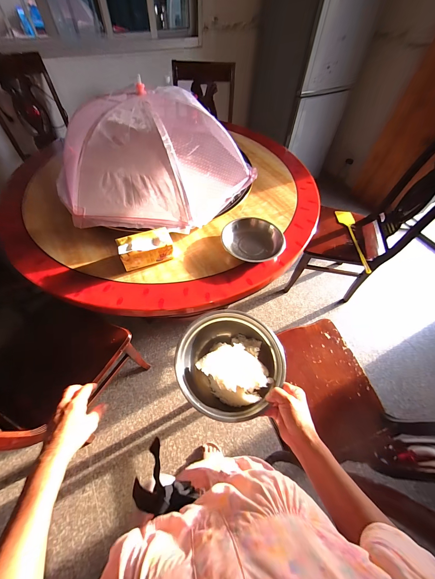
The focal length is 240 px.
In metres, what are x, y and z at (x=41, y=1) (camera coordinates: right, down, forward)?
(-0.897, -1.469, 1.221)

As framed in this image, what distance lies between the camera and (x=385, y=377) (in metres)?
1.302

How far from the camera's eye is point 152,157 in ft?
2.407

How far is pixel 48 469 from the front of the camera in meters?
0.336

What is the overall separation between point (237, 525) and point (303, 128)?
242.1cm

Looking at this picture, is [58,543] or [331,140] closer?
[58,543]

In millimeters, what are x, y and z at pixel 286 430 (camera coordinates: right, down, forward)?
(112, 231, 390)

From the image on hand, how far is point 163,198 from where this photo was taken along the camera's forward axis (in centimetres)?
77.3

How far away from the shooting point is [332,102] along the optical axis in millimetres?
1810

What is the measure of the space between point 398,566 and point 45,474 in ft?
1.351

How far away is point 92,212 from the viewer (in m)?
0.801

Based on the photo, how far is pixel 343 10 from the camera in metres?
1.354

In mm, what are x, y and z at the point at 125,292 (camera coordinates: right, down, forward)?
(-270, 7, 704)

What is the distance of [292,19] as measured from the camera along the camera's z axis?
145.7cm

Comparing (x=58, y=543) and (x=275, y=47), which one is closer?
(x=58, y=543)

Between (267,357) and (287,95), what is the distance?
1.980 meters

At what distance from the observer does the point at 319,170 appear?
219.4cm

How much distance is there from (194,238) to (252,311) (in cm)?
85.3

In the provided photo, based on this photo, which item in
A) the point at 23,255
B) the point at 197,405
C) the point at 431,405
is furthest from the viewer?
the point at 431,405

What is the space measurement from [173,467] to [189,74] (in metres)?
2.074

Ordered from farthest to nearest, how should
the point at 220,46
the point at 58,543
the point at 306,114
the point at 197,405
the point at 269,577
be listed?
the point at 306,114
the point at 220,46
the point at 58,543
the point at 197,405
the point at 269,577

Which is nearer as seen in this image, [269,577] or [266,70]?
[269,577]

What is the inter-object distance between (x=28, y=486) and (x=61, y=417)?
0.088 metres
